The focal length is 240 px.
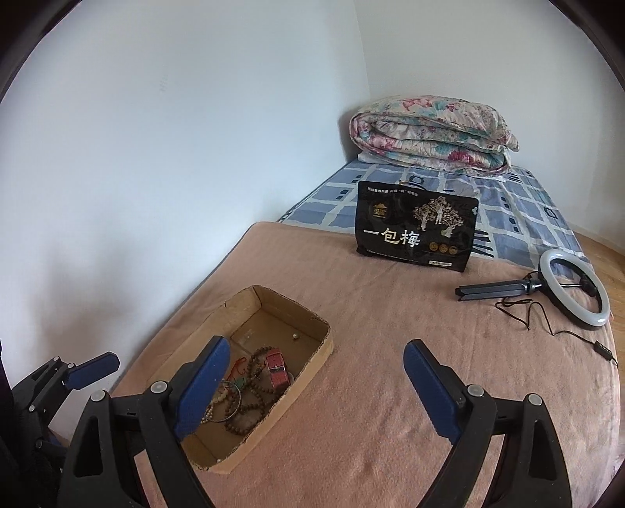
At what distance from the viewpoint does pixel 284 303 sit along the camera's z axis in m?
0.369

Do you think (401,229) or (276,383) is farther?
(401,229)

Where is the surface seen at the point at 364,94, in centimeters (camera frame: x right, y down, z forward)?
(28.7, -100.5, 107.7)

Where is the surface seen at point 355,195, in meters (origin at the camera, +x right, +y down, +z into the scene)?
(0.138, -0.253, 0.772)

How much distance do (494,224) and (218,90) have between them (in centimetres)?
81.4

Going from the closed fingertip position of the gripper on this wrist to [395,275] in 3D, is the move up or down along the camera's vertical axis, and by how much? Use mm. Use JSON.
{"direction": "up", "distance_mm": 28}

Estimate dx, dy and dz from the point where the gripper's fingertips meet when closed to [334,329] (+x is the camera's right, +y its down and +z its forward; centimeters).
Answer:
(3.2, 5.7, 25.1)

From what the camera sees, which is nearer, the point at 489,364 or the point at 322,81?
the point at 489,364

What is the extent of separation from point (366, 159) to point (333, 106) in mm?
290

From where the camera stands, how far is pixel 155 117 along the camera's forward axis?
0.313m

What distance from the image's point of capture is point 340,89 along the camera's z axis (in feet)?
2.793

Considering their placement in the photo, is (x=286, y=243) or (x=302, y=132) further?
(x=302, y=132)

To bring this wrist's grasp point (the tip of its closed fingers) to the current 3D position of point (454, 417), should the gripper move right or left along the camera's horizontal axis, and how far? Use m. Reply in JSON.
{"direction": "right", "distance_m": 0.046}

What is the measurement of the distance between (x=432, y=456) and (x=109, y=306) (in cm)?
57.1

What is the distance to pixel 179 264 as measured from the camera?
1.524 feet

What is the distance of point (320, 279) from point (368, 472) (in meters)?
0.347

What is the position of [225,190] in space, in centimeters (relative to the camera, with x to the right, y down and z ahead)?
(-21.4, -19.6, 52.9)

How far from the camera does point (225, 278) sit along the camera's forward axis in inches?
20.27

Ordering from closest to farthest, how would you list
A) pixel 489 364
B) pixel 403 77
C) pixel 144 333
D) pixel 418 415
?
1. pixel 418 415
2. pixel 489 364
3. pixel 144 333
4. pixel 403 77

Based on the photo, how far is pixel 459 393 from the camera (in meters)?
0.068

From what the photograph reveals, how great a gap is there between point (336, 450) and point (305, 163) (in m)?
0.812

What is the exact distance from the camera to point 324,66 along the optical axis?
27.90 inches

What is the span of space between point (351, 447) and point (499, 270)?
1.450 ft

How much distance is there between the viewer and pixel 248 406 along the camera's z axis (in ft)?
0.948

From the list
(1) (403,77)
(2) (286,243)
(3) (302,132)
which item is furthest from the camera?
(1) (403,77)

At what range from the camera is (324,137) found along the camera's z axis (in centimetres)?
84.2

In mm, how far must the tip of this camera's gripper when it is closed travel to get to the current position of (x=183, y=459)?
96
